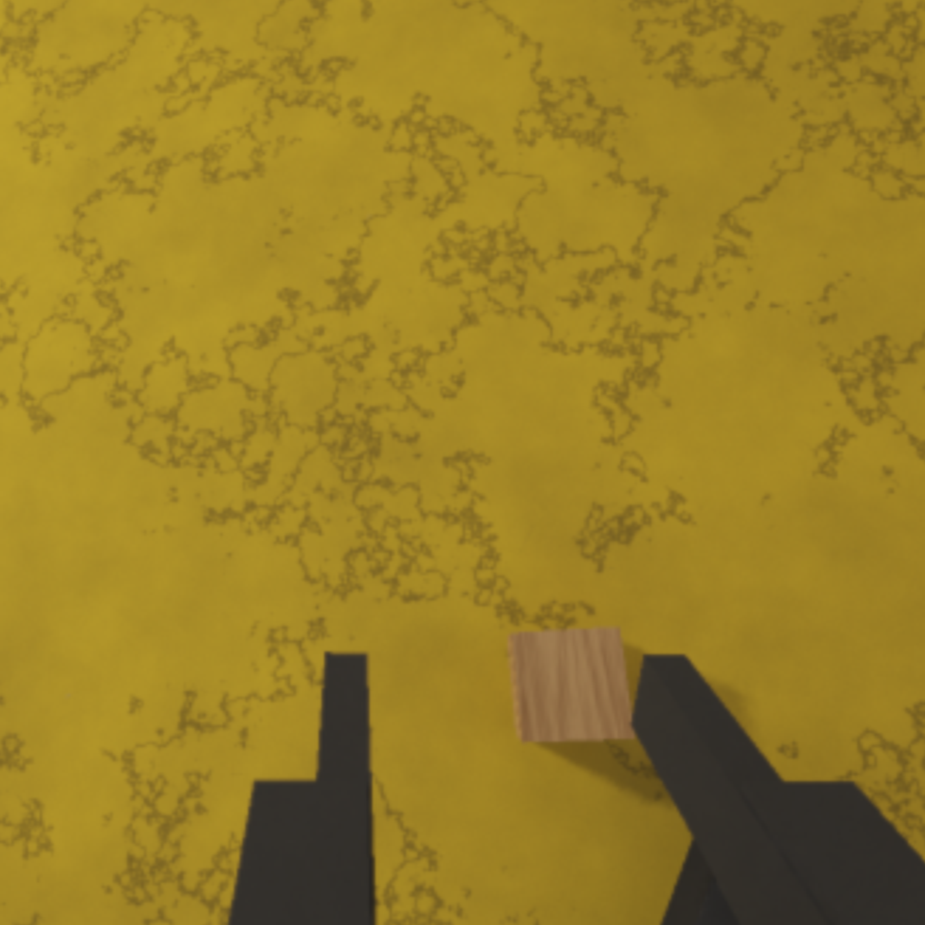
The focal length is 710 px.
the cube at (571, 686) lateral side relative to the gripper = right
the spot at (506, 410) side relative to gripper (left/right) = right
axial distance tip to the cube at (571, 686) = 5.0 cm
